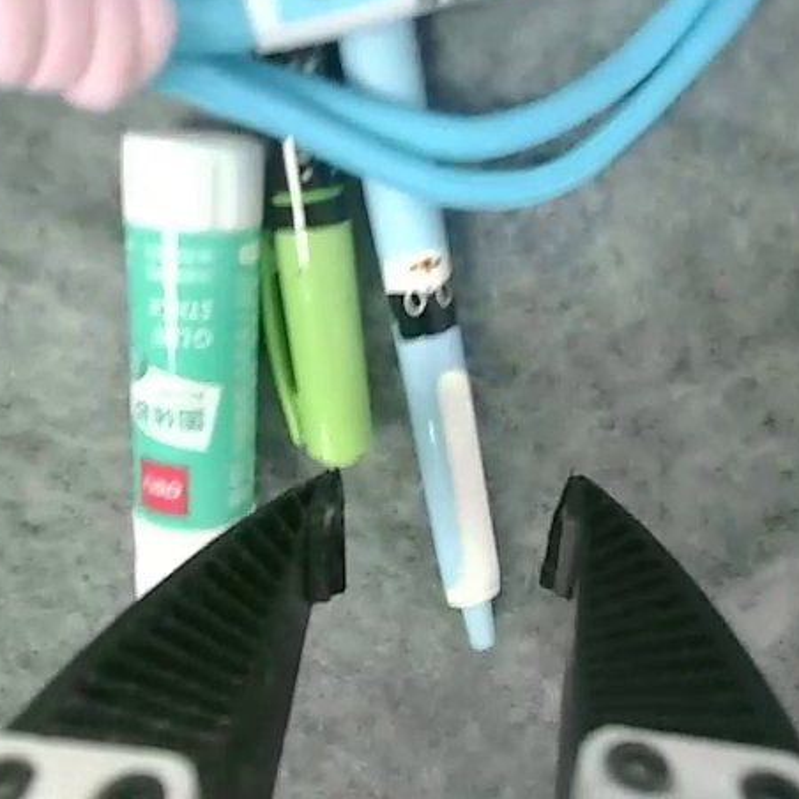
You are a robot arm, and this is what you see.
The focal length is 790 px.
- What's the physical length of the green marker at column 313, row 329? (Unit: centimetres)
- roughly 5.3 centimetres
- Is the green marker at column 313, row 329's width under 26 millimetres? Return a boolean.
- true
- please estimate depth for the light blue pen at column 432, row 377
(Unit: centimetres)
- roughly 13.3 centimetres
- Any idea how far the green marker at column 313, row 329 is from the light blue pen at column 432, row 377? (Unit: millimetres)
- roughly 21 millimetres
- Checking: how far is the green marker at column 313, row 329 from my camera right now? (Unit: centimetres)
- roughly 13.0 centimetres
